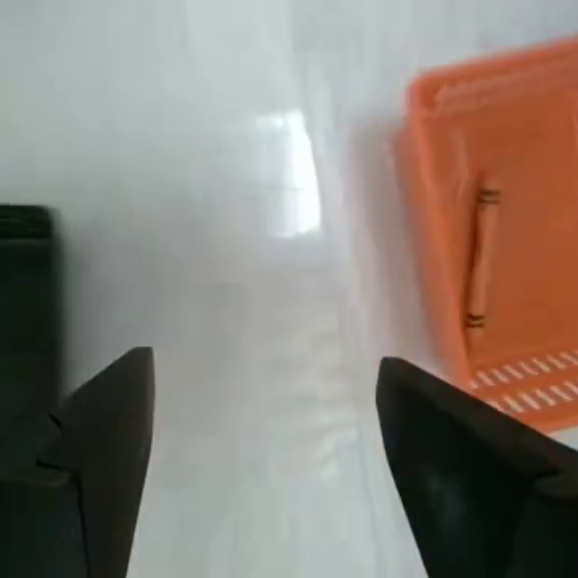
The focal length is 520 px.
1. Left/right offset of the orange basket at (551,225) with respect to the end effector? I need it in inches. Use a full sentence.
The side-to-side move that centers the gripper on the orange basket at (551,225) is 6 inches right.
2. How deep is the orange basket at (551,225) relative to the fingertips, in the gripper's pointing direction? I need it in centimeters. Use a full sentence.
Counting only the direction the gripper points, the orange basket at (551,225) is ahead of the jaw tips by 15 centimeters.
